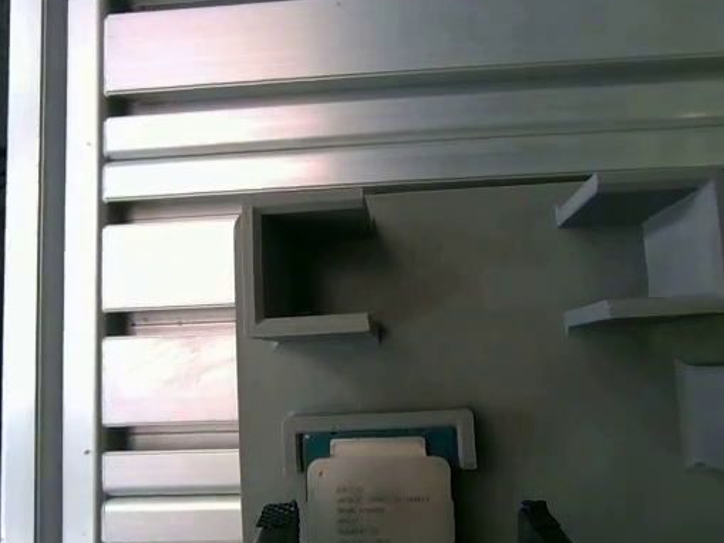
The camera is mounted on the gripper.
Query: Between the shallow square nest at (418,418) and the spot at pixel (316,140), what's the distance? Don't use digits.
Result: Ten centimetres
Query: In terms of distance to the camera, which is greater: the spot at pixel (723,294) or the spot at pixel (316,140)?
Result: The spot at pixel (316,140)
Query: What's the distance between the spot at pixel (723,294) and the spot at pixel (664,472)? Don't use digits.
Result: Seven centimetres
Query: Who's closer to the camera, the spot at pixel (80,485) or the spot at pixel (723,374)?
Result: The spot at pixel (723,374)
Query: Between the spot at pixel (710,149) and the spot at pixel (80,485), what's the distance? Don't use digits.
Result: Twenty-four centimetres
